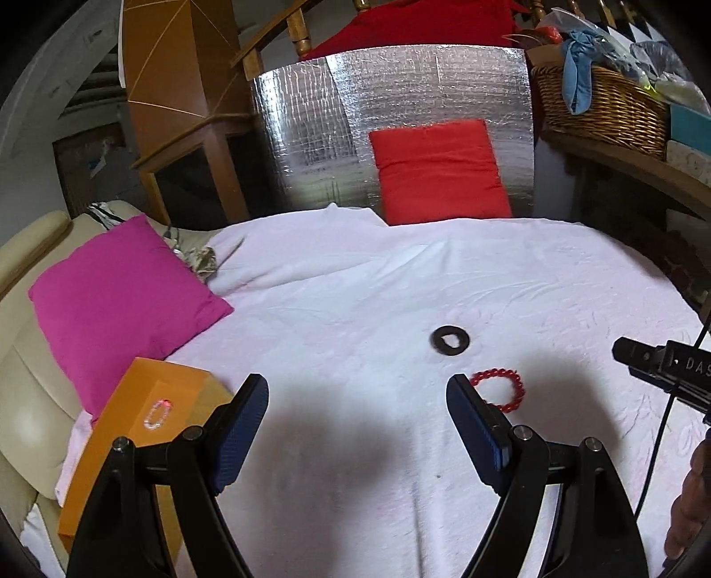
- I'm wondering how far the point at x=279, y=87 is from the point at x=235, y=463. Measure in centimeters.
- 108.4 cm.
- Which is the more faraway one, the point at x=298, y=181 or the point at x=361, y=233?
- The point at x=298, y=181.
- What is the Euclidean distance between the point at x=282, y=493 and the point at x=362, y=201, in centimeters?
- 97.6 cm.
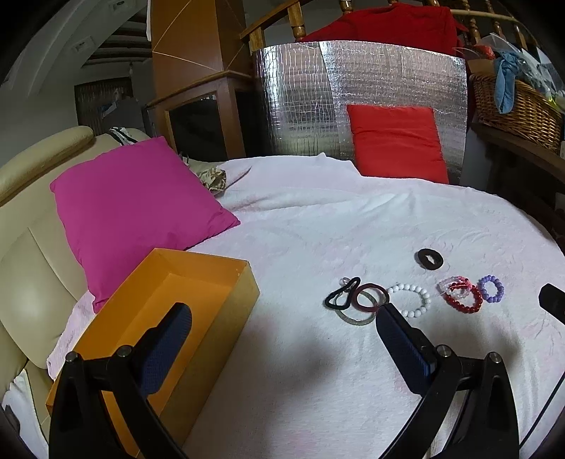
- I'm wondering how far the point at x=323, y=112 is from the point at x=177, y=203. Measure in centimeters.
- 78.2 cm.
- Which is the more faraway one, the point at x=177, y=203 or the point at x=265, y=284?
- The point at x=177, y=203.
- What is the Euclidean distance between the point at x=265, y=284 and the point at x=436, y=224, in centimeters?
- 38.3 cm.
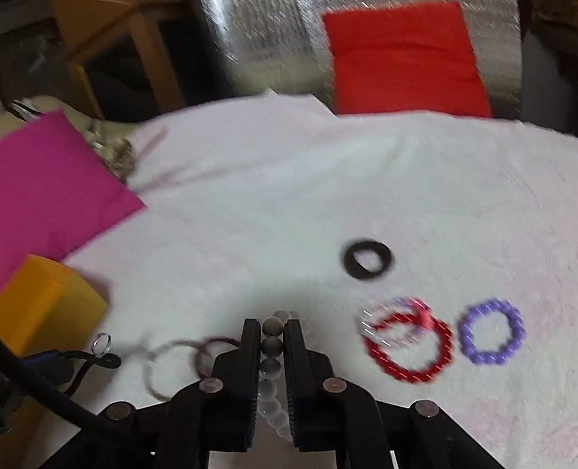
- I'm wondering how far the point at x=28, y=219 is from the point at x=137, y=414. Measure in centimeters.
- 51.7 cm.
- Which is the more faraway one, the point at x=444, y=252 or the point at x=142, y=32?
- The point at x=142, y=32.
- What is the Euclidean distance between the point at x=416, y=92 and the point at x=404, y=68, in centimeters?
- 7.4 cm.
